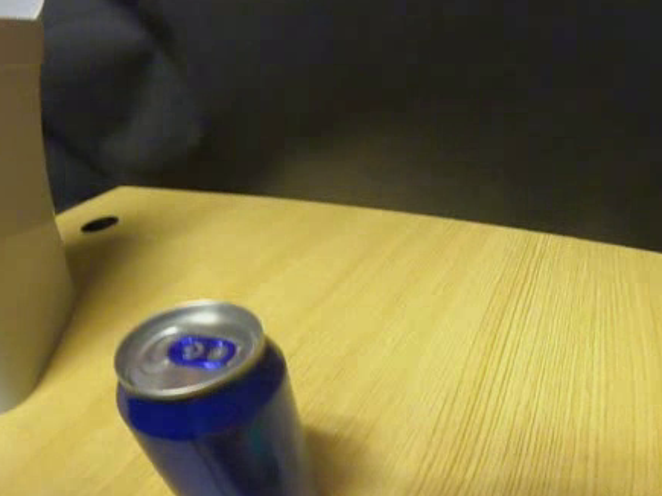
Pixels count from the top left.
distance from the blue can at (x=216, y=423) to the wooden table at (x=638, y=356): 27.2 cm
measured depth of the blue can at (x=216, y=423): 13.1 cm
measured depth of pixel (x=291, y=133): 52.8 cm
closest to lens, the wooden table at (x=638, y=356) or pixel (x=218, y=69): The wooden table at (x=638, y=356)
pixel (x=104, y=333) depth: 34.5 cm
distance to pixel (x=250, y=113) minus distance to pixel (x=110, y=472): 31.7 cm
